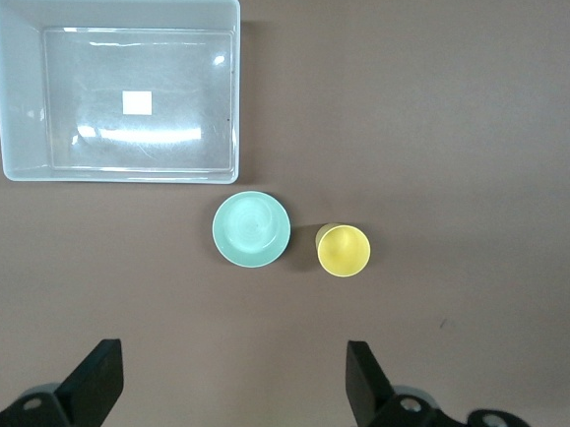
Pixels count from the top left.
the cup @ x=344, y=247 width estimate: 0.076 m
estimated depth of the cup @ x=344, y=247: 0.590 m
sensor-to-small white label @ x=135, y=101 distance: 0.596 m
